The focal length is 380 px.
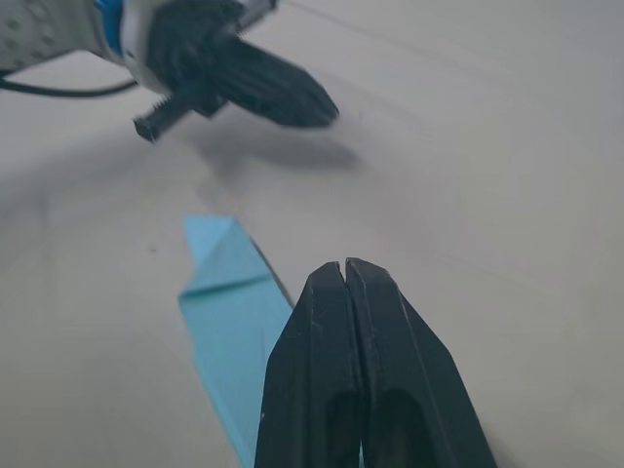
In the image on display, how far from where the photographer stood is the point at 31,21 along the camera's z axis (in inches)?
8.16

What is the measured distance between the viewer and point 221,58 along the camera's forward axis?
0.676ft

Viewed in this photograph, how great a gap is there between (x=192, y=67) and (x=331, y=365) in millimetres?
192

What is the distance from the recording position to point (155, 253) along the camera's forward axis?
0.237 meters

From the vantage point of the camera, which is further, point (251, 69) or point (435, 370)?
point (251, 69)

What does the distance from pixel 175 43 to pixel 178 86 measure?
0.021 metres

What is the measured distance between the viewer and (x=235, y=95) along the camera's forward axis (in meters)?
0.206

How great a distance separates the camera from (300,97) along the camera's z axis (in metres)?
0.204

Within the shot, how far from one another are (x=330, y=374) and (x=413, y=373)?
0.044ft

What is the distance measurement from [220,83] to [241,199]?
7.4cm

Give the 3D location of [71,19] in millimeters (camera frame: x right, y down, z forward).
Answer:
(-135, -118, 211)

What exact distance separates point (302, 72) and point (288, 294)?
121 mm

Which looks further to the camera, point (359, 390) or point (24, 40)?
point (24, 40)

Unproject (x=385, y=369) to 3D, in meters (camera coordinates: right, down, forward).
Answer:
(0.012, 0.022, 0.061)

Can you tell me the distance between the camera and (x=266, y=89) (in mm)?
201

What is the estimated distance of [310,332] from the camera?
0.220ft

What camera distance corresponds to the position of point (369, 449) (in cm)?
6.3

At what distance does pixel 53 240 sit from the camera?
0.260 meters

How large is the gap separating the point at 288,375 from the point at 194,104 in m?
0.186

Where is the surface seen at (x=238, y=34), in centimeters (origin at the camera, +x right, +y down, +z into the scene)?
(-4.2, -11.1, 21.4)
